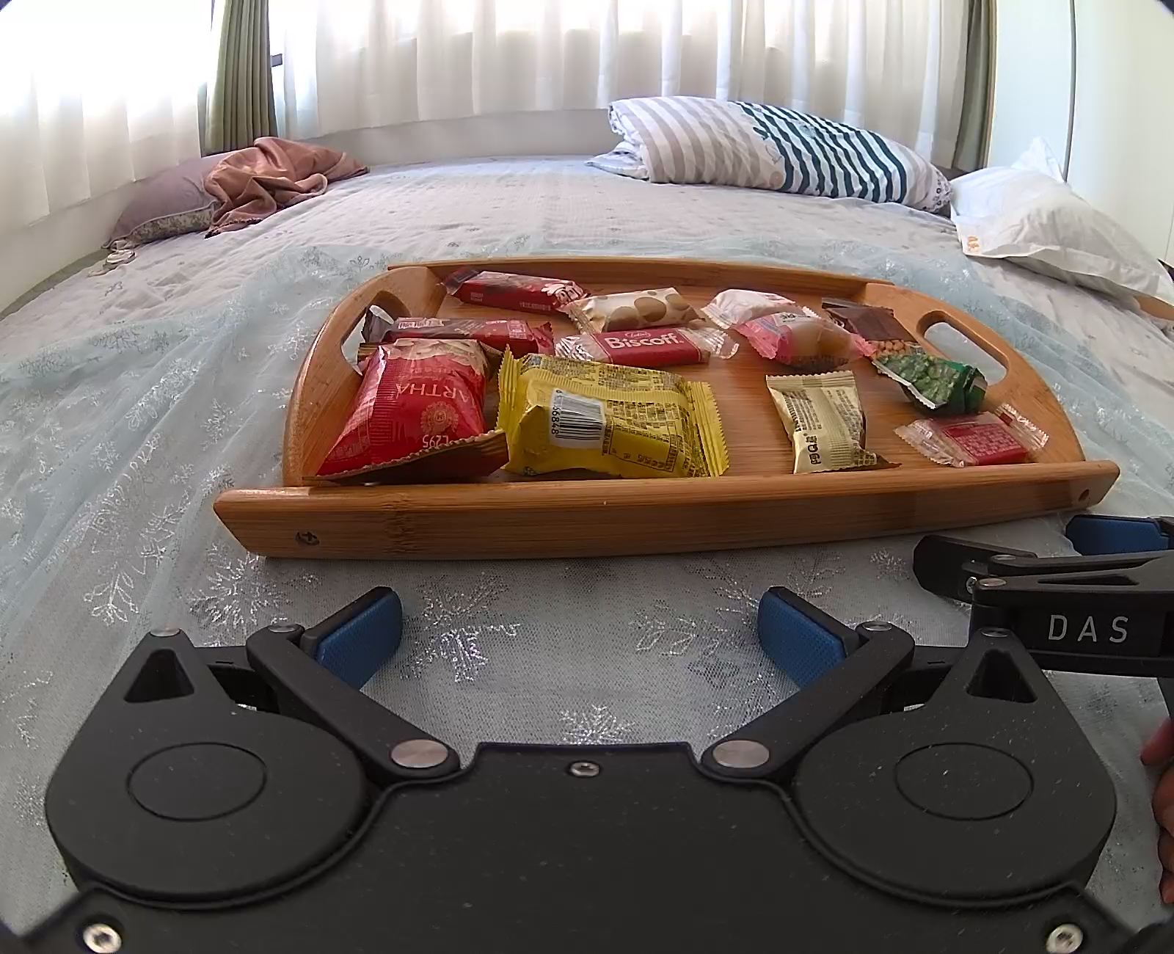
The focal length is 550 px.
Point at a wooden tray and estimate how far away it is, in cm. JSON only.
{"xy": [661, 514], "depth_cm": 15.3}
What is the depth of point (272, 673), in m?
0.074
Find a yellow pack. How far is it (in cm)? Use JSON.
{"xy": [610, 426], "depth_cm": 17.5}
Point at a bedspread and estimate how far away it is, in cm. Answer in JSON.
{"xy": [147, 412], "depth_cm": 20.0}
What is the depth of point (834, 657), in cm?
9.5
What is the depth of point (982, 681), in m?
0.072
